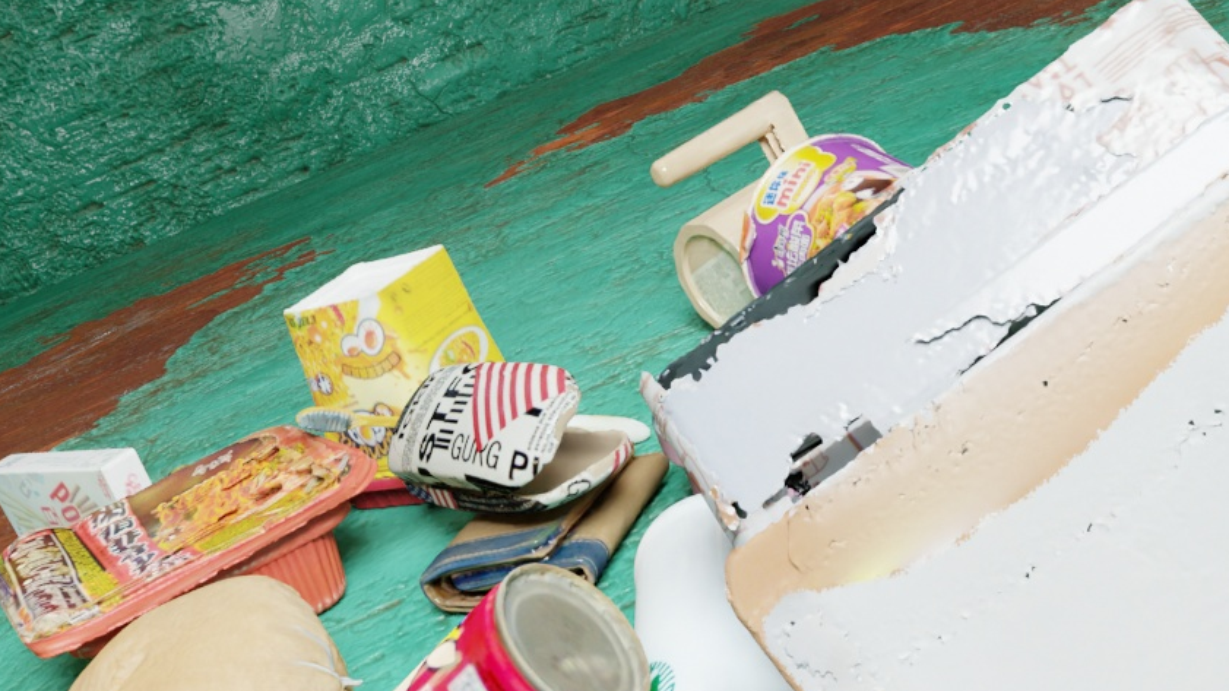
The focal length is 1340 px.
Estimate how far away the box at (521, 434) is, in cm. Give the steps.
Endpoints: (390, 440), (635, 440)
True span ~ 11.7 cm
Span in the image = 635 - 390 = 245 px
Distance = focal length * true span / span in the image = 1340 * 11.7 / 245 = 64.0 cm
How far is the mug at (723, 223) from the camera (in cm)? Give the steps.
Endpoints: (780, 92), (713, 326)
True span ~ 14.9 cm
Span in the image = sqrt((780 - 713)**2 + (326 - 92)**2) = 243 px
Distance = focal length * true span / span in the image = 1340 * 14.9 / 243 = 82.2 cm
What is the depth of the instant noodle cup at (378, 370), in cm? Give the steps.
Endpoints: (298, 301), (400, 489)
True span ~ 12.5 cm
Span in the image = sqrt((400 - 298)**2 + (489 - 301)**2) = 214 px
Distance = focal length * true span / span in the image = 1340 * 12.5 / 214 = 78.3 cm
